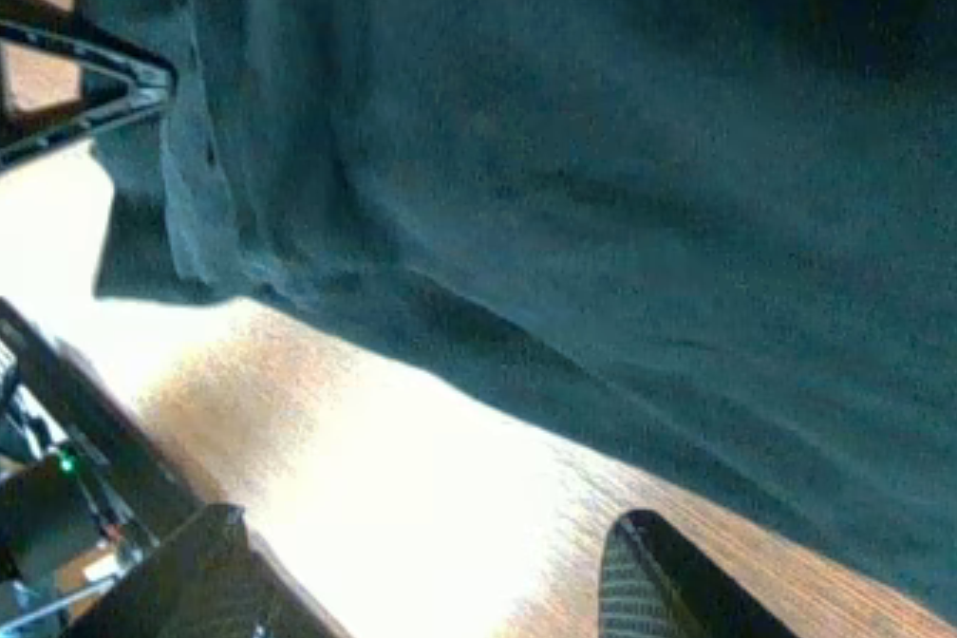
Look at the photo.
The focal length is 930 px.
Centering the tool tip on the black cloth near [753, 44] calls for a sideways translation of 2 inches right.
